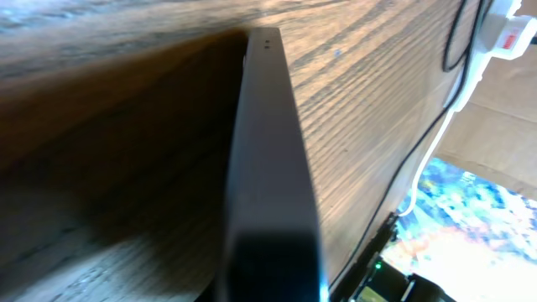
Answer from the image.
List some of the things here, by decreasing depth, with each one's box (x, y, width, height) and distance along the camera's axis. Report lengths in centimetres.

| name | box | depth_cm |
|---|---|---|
| colorful patterned mat | [383, 159, 154, 143] | 94.7 |
| white power strip | [399, 0, 138, 216] | 36.5 |

